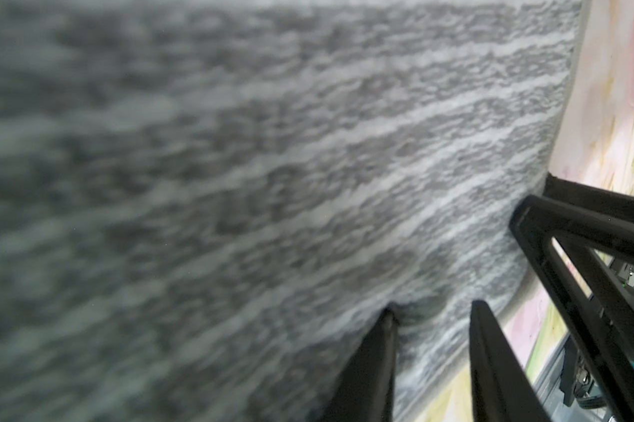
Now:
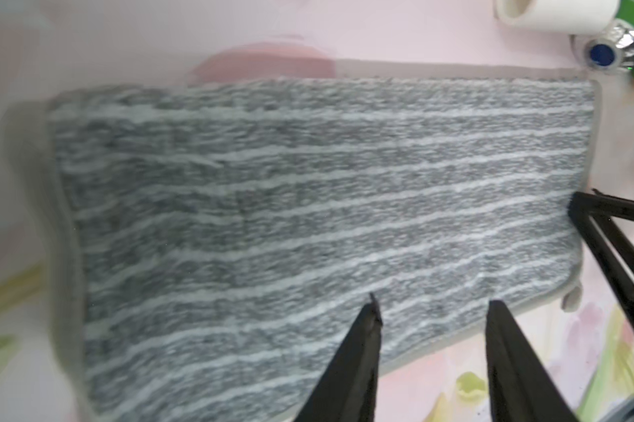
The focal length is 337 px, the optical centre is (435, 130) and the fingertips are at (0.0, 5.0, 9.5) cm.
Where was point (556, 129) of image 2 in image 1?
[529, 40]
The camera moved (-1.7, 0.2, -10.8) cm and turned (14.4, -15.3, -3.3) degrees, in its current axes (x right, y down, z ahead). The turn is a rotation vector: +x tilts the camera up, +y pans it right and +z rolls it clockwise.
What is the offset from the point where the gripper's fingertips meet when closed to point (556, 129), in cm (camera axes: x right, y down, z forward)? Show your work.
Same point in image 1: (529, 40)
Lens distortion: small
Corrected for the turn = (529, 40) rotated by (-14.4, 15.3, 3.3) degrees = (635, 130)
Shift in x = 635 − 556 = 79 px
Pixels from centre = 635 − 435 = 200 px
Depth = (focal length × move right − pixels from centre × move ahead) / shift = (337 × (-1.7) − 200 × (-10.8)) / 79 = (-572.9 − (-2160)) / 79 = 1587.1 / 79 = 20.1 cm
Right of the camera = (x − centre x) × depth / focal length = (556 − 435) × 20.1 / 337 = 7.2 cm
Down from the camera = (y − centre y) × depth / focal length = (129 − 130) × 20.1 / 337 = -0.1 cm
From the fingertips = (right, down, depth) − fingertips = (7.2, -0.1, 20.1) − (0.0, 5.0, 9.5) = (7.2, -5.1, 10.6) cm
Between the fingers? no
